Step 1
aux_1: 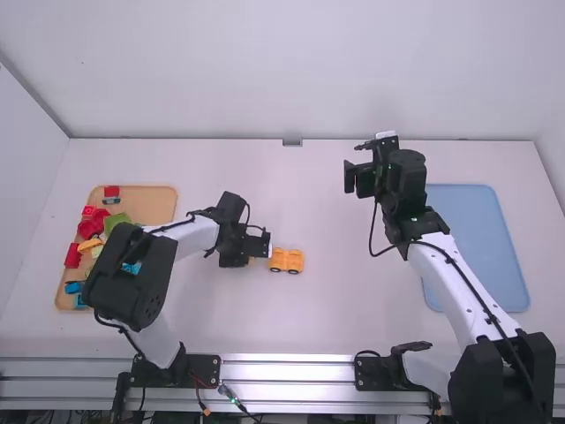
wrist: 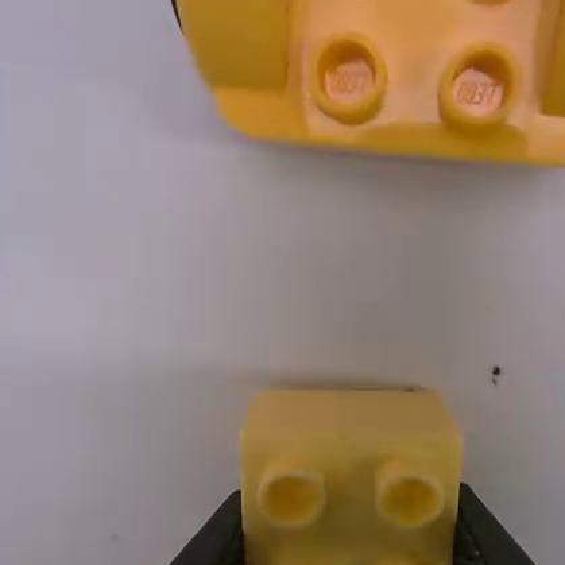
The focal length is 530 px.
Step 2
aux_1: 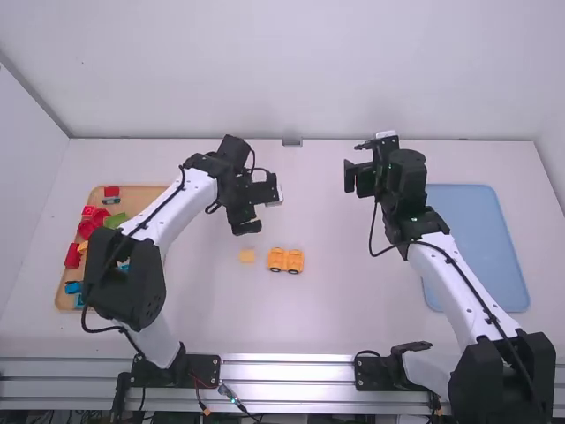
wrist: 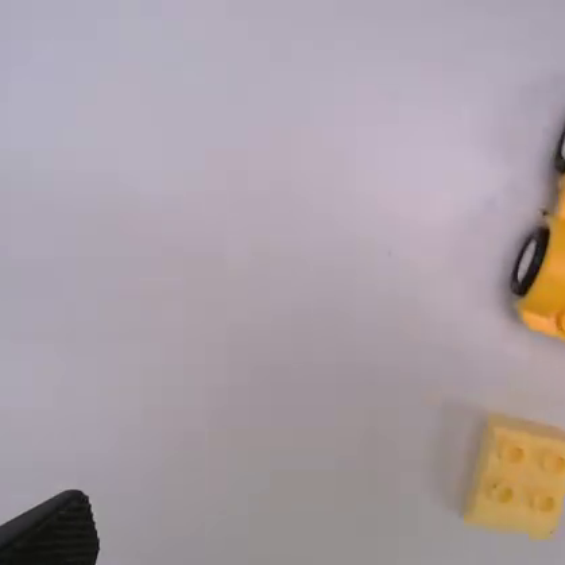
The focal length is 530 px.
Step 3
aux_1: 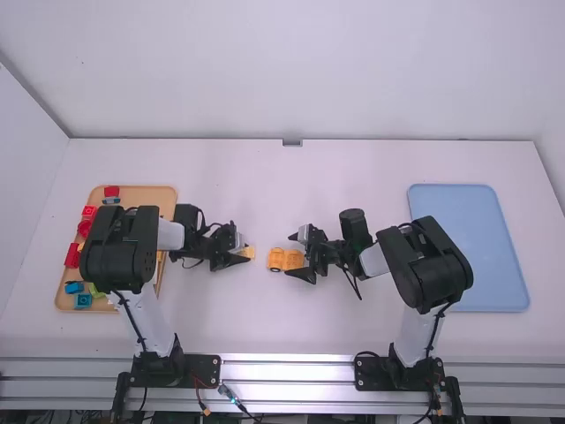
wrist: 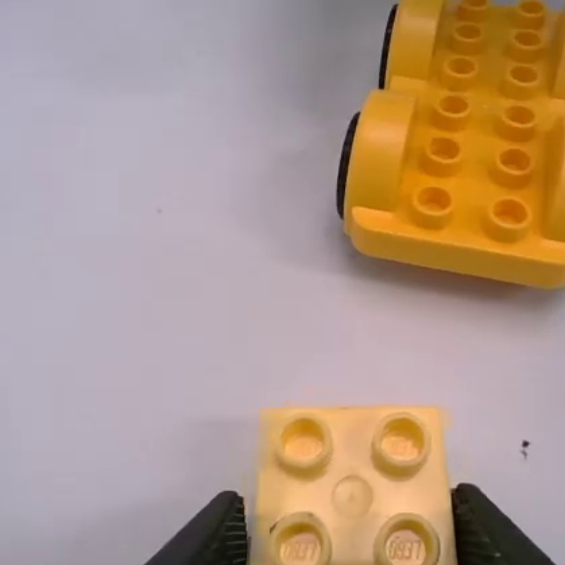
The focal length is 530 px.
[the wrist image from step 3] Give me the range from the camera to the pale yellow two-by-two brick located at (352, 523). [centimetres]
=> Approximately 8.3 centimetres
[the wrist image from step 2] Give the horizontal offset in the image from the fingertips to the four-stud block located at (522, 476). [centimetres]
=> Right by 6.7 centimetres
